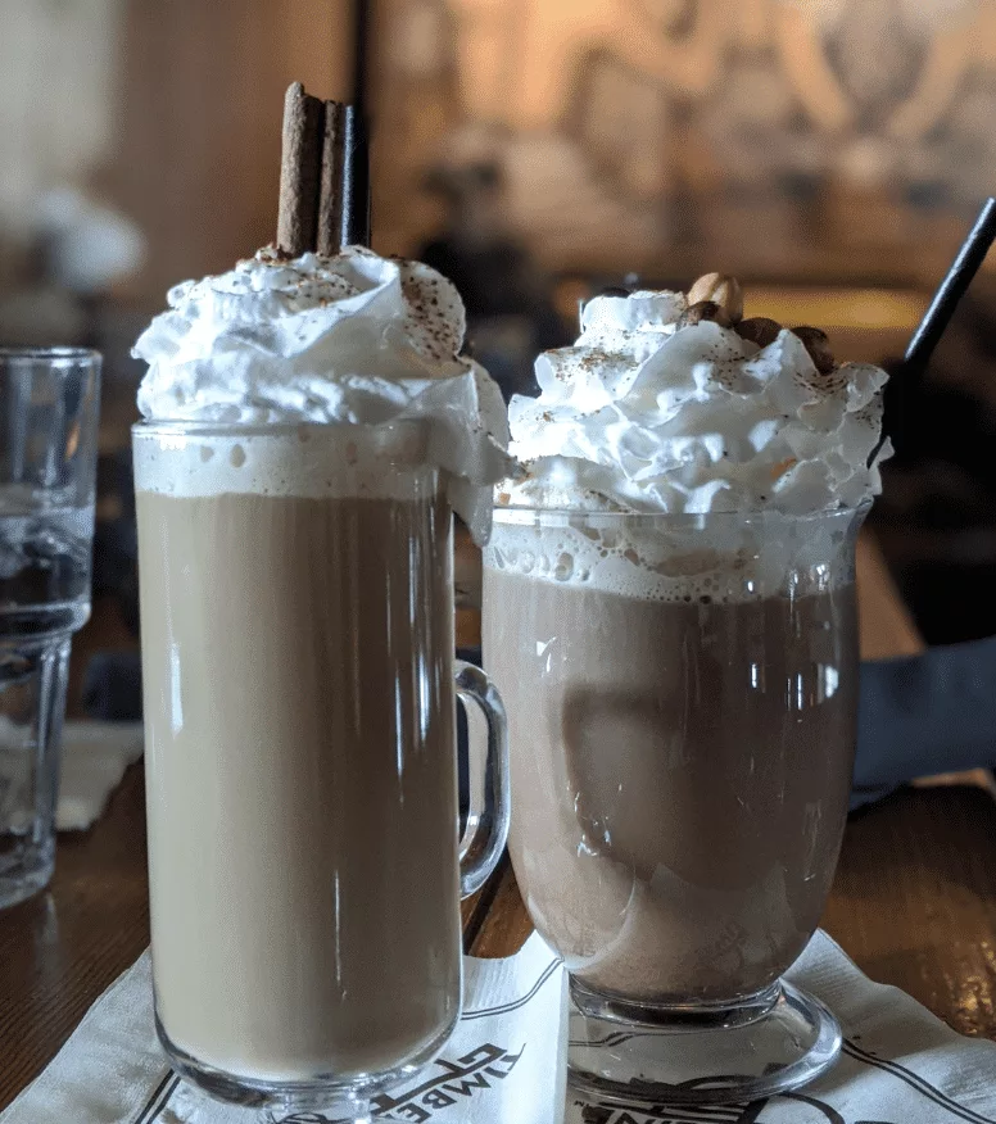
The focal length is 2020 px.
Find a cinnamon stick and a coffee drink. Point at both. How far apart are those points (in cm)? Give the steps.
Cinnamon stick: at (300, 171), depth: about 40.2 cm
Coffee drink: at (307, 672), depth: about 38.1 cm
Gap in the image plane: about 9.9 cm
Depth gap = 40.2 - 38.1 = 2.1 cm
Total distance = sqrt(gap in the image plane^2 + depth gap^2) = sqrt(9.9^2 + 2.1^2) = 10.1 cm
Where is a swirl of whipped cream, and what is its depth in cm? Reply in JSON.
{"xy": [689, 418], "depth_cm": 43.0}
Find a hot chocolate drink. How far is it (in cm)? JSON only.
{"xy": [682, 679], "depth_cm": 42.8}
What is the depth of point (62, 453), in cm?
56.4
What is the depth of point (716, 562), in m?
0.427
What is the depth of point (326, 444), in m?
0.377
